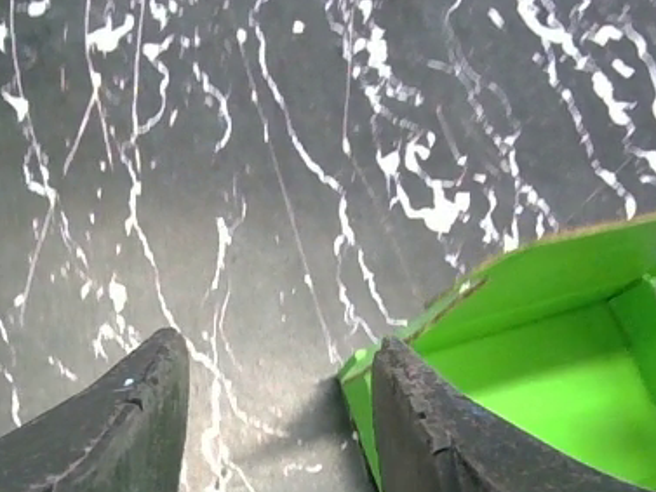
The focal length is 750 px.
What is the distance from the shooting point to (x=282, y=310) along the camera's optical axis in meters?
0.272

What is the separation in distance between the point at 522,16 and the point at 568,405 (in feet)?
0.632

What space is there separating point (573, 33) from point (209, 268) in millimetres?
228

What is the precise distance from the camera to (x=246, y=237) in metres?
0.280

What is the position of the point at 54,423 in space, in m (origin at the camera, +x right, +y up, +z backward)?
(-0.035, -0.023, -0.095)

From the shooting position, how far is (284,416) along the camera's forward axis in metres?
0.256

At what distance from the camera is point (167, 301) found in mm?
261

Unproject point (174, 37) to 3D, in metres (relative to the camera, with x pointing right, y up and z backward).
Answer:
(-0.063, 0.086, -0.308)

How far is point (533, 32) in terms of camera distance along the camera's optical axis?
0.372 metres

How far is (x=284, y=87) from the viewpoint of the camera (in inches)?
12.36

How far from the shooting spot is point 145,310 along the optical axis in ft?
0.844

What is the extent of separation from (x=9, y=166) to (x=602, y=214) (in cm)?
24.6

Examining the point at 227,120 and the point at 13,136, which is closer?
the point at 13,136

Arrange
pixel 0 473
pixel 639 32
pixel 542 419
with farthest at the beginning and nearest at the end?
1. pixel 639 32
2. pixel 542 419
3. pixel 0 473

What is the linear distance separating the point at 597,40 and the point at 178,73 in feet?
0.701

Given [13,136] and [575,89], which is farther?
[575,89]

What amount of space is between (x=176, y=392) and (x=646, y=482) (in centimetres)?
22.4

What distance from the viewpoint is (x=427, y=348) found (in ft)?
0.908

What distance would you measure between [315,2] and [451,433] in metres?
0.280

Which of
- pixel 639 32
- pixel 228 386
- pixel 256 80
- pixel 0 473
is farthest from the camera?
pixel 639 32

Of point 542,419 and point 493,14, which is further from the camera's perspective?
point 493,14

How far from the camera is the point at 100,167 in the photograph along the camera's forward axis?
27.4cm

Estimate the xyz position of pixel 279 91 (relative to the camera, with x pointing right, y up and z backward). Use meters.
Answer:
(-0.021, 0.064, -0.313)
